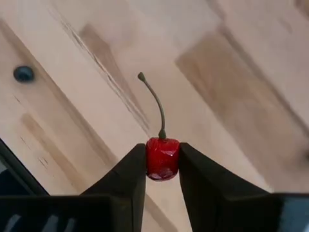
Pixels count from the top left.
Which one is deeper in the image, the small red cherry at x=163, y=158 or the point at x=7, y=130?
The point at x=7, y=130
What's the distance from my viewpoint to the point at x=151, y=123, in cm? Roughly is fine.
16 cm
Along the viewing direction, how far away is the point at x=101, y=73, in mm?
159 mm
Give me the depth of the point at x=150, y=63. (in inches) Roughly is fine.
6 in
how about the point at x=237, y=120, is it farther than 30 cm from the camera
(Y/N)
N
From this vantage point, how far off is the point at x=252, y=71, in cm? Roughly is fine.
14 cm
